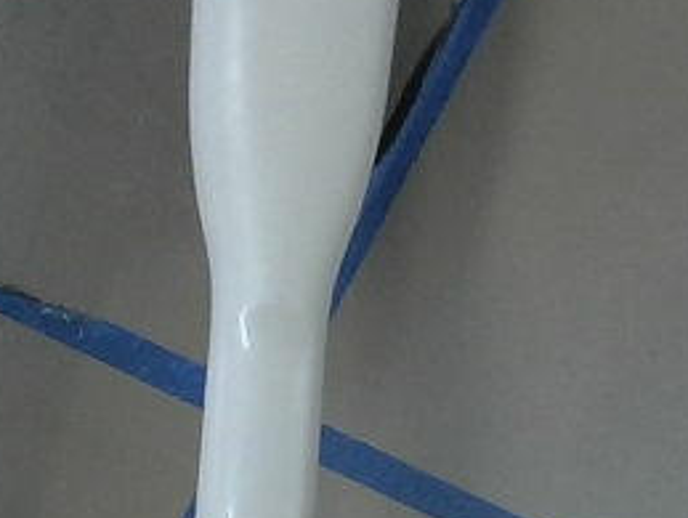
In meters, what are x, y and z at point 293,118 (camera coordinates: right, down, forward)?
(-0.010, -0.026, 0.233)

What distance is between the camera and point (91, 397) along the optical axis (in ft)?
0.97

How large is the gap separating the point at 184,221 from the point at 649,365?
0.12 meters

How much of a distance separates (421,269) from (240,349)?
0.08 m

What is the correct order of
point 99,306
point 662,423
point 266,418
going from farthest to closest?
point 662,423, point 99,306, point 266,418

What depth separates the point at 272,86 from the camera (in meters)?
0.23

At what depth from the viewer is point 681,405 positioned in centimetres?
31.2

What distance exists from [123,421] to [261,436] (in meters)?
0.08

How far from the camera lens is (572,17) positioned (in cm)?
29.2

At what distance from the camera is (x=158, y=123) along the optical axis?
286mm

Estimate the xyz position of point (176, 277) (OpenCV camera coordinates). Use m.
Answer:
(-0.040, 0.004, 0.293)

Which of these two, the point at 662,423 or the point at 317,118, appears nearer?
the point at 317,118

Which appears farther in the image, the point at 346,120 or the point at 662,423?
the point at 662,423

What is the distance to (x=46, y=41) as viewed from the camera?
281mm

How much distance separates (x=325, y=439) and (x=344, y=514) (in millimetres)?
20

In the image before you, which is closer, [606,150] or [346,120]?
[346,120]

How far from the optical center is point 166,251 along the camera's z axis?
0.29 meters

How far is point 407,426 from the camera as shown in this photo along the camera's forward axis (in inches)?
12.00

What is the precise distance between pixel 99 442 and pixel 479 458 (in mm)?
94

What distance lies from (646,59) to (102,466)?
0.524 ft

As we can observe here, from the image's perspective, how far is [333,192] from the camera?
233 millimetres

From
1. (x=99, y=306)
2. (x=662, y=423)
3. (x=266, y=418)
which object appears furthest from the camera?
(x=662, y=423)

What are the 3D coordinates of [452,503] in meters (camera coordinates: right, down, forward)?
(0.027, 0.061, 0.309)
